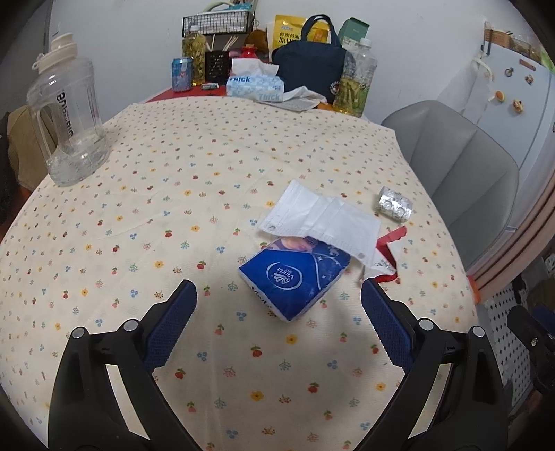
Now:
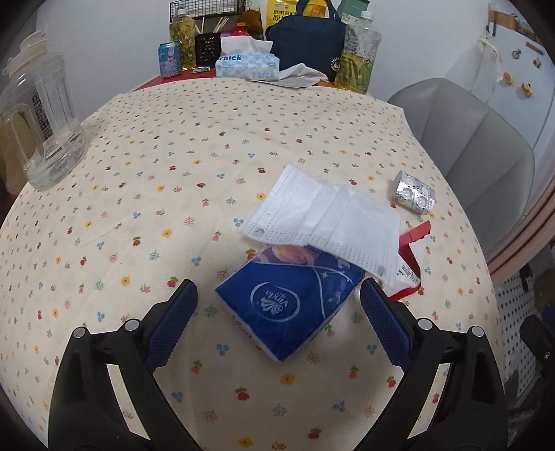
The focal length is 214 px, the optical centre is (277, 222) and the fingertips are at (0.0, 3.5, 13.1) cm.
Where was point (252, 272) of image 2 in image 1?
[266, 256]
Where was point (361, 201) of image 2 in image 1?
[348, 209]
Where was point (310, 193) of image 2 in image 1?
[309, 202]
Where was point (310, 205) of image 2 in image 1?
[309, 210]
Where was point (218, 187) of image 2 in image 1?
[236, 195]
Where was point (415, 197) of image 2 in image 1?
[395, 208]
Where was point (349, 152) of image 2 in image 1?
[342, 171]
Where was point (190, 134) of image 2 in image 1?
[208, 149]
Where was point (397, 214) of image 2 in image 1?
[378, 220]
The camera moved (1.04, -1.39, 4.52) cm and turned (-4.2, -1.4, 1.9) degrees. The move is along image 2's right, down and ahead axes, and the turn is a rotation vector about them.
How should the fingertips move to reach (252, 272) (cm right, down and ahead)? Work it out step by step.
Same point in image 1: (266, 256)
Lens distortion: small
With the camera's turn undone = (266, 256) rotated by (4.2, 1.4, -1.9) degrees = (272, 240)
Shift in y = 240 − 272 = -32 px
Pixels from centre = 240 − 222 = 18 px
Depth = (focal length × move down − pixels from centre × move ahead) / shift = (214 × (-1.39) − 18 × 4.52) / (-32) = (-297.46 − 81.36) / (-32) = -378.82 / (-32) = 11.8 cm
Right of the camera = (x − centre x) × depth / focal length = (252 − 277) × 11.8 / 214 = -1.4 cm
Down from the camera = (y − centre y) × depth / focal length = (272 − 222) × 11.8 / 214 = 2.8 cm
From the fingertips = (right, down, depth) − fingertips = (-1.4, 2.8, 11.8) − (0.0, 3.5, 13.1) = (-1.4, -0.7, -1.3) cm
Between the fingers? yes
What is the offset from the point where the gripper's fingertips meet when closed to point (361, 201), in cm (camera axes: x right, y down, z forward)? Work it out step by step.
Same point in image 1: (348, 209)
Lens distortion: too large to triangulate
Depth ≈ 15.8 cm
Right of the camera ≈ 6.6 cm
Down from the camera ≈ -1.6 cm
From the fingertips = (right, down, depth) − fingertips = (6.6, -1.6, 15.8) − (0.0, 3.5, 13.1) = (6.6, -5.1, 2.7) cm
Between the fingers? no
